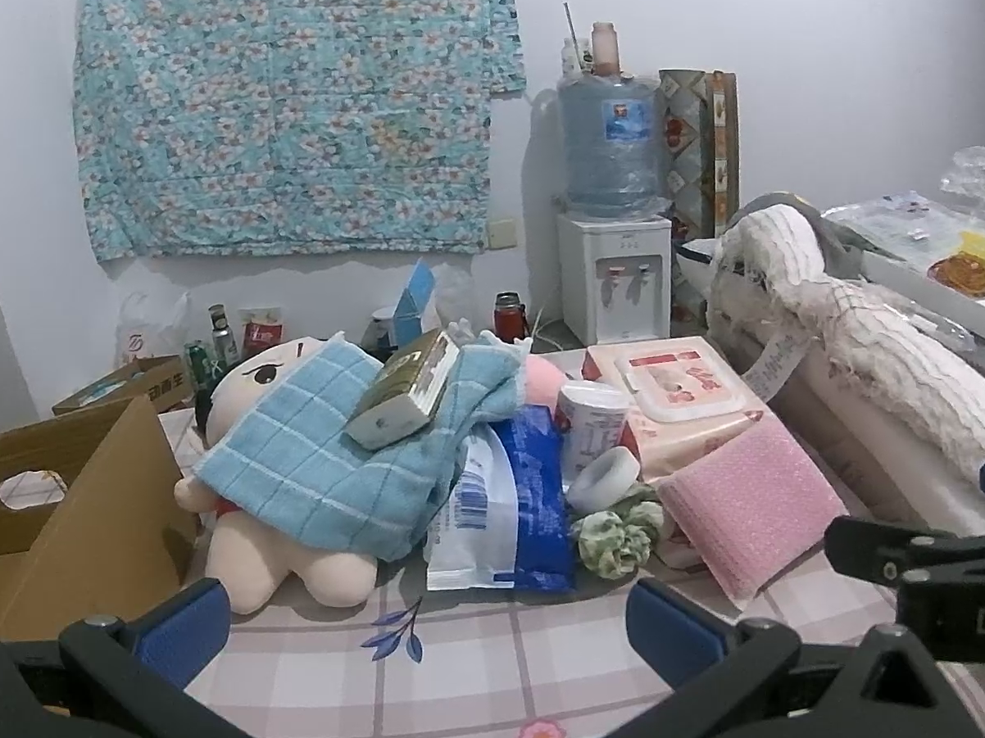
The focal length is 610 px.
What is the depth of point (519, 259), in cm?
182.6
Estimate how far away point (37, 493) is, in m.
0.451
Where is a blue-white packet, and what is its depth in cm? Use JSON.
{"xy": [506, 504], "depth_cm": 33.2}
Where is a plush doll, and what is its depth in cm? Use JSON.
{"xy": [292, 555], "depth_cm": 34.5}
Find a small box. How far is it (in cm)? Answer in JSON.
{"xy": [407, 386], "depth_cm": 34.4}
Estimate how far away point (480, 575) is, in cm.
33.9
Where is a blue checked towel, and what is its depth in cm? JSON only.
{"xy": [325, 472], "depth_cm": 35.2}
